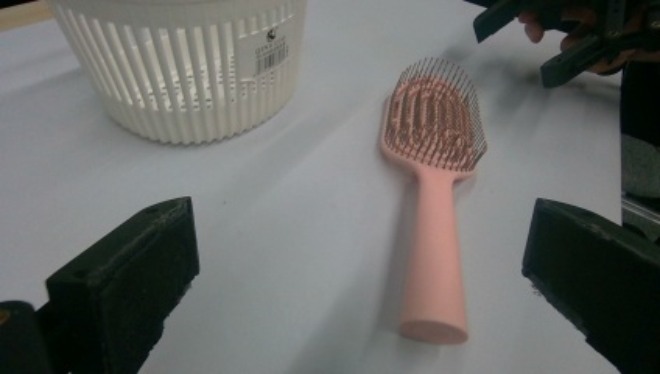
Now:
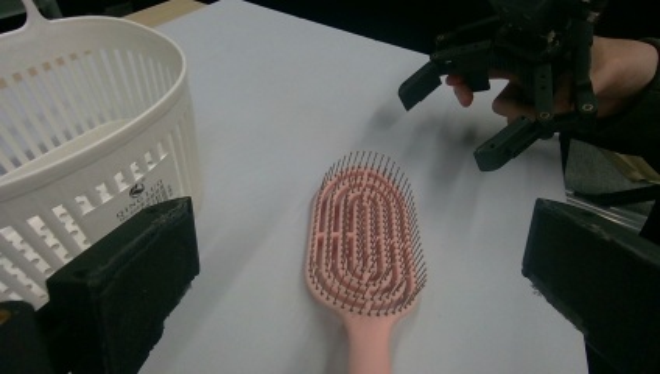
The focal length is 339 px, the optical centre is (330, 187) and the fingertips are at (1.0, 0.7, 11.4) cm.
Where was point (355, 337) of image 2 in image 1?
[424, 179]
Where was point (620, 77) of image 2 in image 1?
out of view
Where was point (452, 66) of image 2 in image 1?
[528, 1]
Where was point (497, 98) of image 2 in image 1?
[566, 38]
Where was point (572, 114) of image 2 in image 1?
[640, 33]
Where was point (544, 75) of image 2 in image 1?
[618, 1]
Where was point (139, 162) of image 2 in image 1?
[277, 11]
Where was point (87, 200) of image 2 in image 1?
[243, 25]
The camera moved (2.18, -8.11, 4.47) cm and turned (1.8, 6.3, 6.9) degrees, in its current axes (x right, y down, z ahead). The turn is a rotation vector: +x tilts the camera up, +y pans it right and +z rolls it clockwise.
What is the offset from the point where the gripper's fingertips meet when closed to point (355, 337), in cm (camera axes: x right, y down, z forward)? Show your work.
Same point in image 1: (424, 179)
Lens distortion: small
With the camera's turn undone = (424, 179) rotated by (-1.8, -6.3, -6.9) degrees = (384, 181)
Shift in y = 181 − 337 = -156 px
Pixels from centre = 181 − 187 = -6 px
Depth = (focal length × move down − pixels from centre × move ahead) / shift = (339 × (-8.11) − (-6) × 4.47) / (-156) = (-2749.29 − (-26.82)) / (-156) = -2722.47 / (-156) = 17.5 cm
Right of the camera = (x − centre x) × depth / focal length = (355 − 330) × 17.5 / 339 = 1.3 cm
Down from the camera = (y − centre y) × depth / focal length = (337 − 187) × 17.5 / 339 = 7.7 cm
Offset = (right, down, depth) − fingertips = (1.3, 7.7, 17.5) − (1.0, 0.7, 11.4) = (0.3, 7.0, 6.1) cm
Between the fingers? no
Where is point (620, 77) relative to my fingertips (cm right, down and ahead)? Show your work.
Same point in image 1: out of view, so can't triangulate
Depth by eye ≈ 25.0 cm
Right of the camera ≈ 21.6 cm
Down from the camera ≈ -8.2 cm
Offset = (right, down, depth) − fingertips = (21.6, -8.2, 25.0) − (1.0, 0.7, 11.4) = (20.6, -8.9, 13.6) cm
Between the fingers? no
